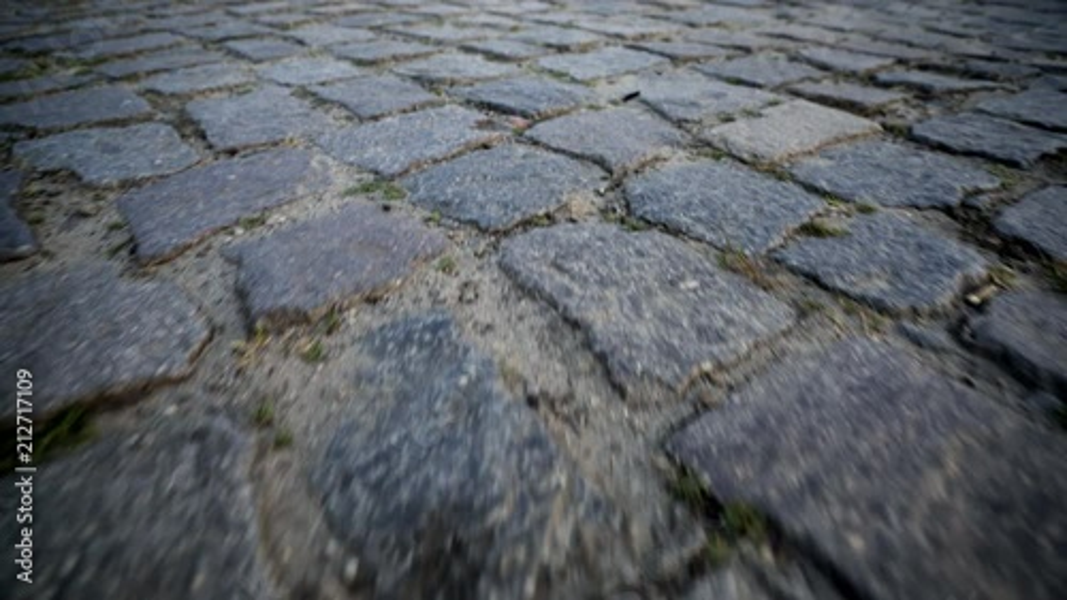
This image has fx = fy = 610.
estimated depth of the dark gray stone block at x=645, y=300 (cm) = 35.4
